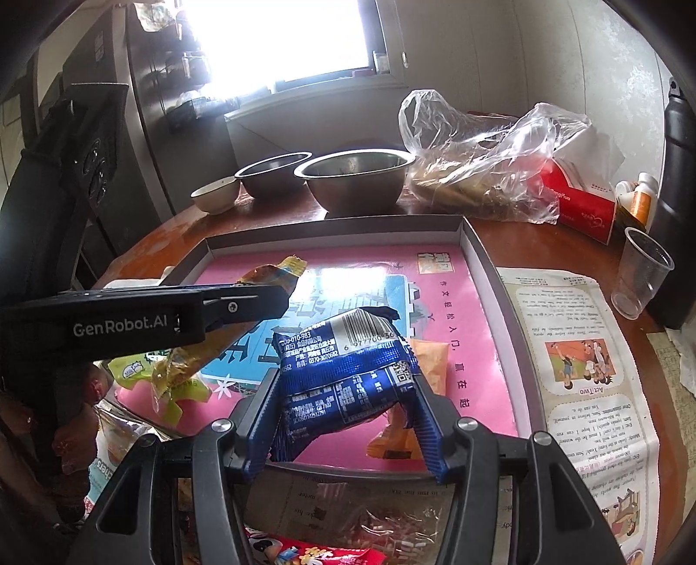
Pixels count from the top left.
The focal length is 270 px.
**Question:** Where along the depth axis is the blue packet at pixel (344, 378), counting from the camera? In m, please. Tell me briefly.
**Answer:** Depth: 0.100 metres.

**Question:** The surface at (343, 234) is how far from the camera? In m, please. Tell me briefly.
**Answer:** Roughly 0.269 metres.

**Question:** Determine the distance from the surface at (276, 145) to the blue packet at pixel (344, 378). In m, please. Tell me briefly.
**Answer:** The distance is about 1.384 metres.

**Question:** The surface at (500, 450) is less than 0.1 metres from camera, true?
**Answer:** yes

